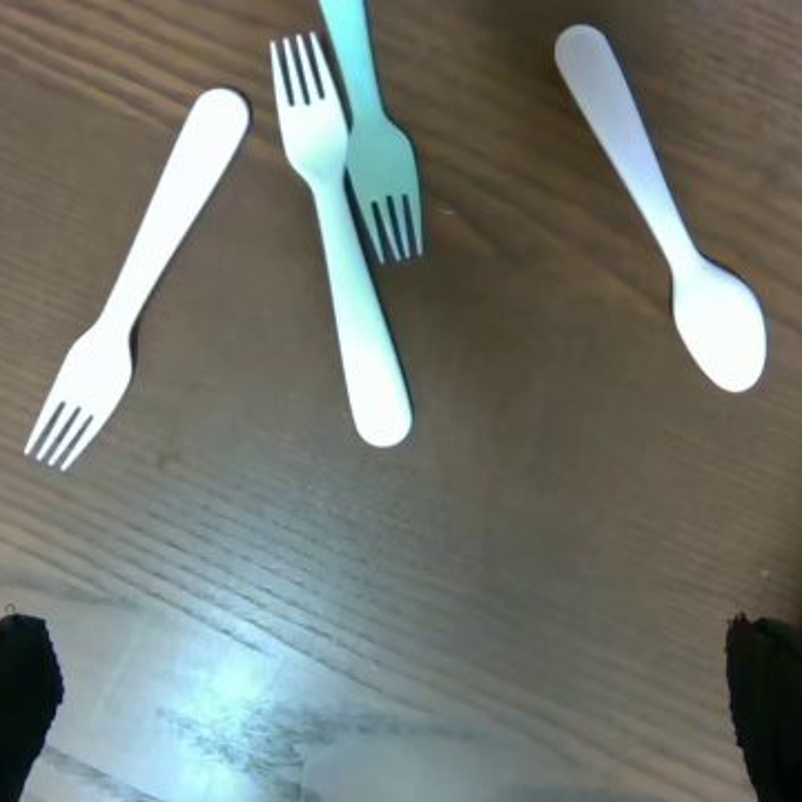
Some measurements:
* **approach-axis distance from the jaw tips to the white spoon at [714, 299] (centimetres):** 20.4
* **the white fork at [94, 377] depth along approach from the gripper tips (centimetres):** 18.8
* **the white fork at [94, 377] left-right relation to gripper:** left
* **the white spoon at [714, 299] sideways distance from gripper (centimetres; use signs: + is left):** -13.1
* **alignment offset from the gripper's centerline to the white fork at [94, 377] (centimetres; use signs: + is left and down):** (11.4, 4.4)
